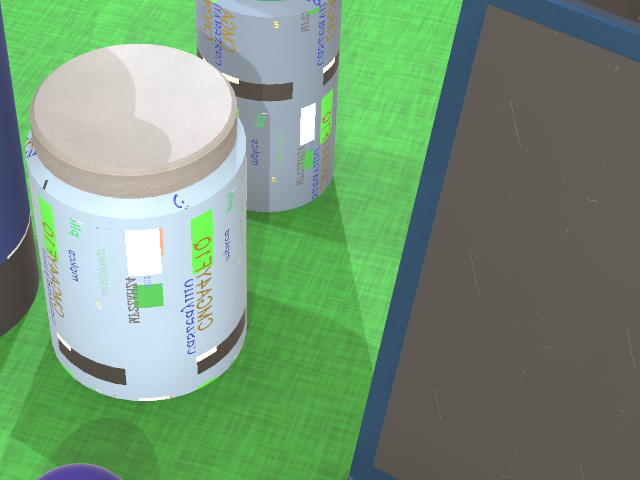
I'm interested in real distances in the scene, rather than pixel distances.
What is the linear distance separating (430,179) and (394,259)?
0.178m

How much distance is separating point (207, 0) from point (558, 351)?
8.93 inches

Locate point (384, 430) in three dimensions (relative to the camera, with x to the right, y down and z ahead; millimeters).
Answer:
(25, 73, 570)

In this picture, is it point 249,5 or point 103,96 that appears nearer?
point 103,96

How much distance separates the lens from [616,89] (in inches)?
18.34

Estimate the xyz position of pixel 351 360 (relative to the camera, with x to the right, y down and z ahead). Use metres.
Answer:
(0.014, 0.053, 0.646)

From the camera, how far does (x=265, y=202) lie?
2.292 ft

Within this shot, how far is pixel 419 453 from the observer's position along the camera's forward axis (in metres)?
0.565

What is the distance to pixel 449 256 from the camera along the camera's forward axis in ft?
1.717

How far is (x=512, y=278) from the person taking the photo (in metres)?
0.513

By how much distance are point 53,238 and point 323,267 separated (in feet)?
0.514

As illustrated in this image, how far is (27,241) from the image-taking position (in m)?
0.643

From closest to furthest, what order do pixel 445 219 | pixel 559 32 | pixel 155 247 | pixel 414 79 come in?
1. pixel 559 32
2. pixel 445 219
3. pixel 155 247
4. pixel 414 79

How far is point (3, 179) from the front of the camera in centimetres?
60.2

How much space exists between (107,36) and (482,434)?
36.5 centimetres

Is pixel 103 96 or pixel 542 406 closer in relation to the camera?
pixel 542 406

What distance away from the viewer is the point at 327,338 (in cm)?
65.5
